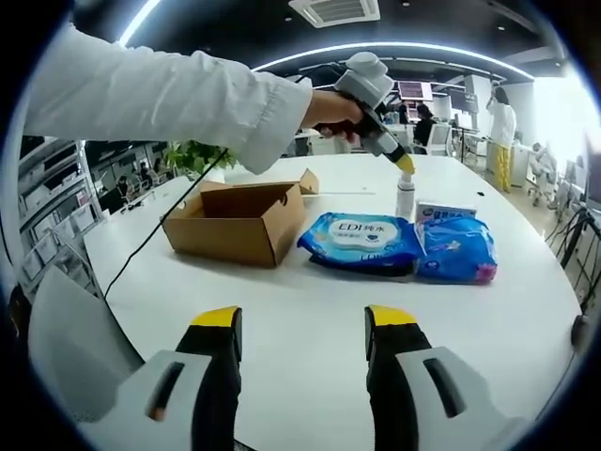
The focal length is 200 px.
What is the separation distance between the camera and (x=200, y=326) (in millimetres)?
79

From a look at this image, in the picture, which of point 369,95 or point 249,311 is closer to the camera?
point 369,95

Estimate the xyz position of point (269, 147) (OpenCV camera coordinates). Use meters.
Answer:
(-0.035, -0.079, 0.198)

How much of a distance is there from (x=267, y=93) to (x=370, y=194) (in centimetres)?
40.8

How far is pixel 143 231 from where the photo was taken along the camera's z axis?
568mm

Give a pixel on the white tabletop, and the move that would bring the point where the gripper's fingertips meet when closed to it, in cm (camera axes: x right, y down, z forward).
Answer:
(310,319), offset (-0.1, 6.0, 8.7)

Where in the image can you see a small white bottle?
(405, 195)

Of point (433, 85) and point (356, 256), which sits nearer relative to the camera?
point (356, 256)

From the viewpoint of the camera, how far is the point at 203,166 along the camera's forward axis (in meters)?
0.682

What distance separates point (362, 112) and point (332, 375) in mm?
297

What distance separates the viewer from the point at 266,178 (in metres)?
0.850

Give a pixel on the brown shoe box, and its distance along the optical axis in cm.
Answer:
[235,221], 28.9 cm

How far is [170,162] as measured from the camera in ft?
2.300

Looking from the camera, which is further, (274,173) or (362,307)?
(274,173)

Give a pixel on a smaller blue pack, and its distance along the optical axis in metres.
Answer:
(457,249), 0.199 metres

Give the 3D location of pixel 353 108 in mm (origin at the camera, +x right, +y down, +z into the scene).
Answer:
(63, -140, 208)

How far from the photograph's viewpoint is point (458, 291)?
19.1 cm

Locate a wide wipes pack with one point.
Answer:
[362, 242]

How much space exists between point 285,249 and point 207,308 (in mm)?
166

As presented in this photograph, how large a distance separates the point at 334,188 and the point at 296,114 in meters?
0.421

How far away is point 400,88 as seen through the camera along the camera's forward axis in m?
2.301

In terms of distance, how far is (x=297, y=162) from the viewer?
1.065m
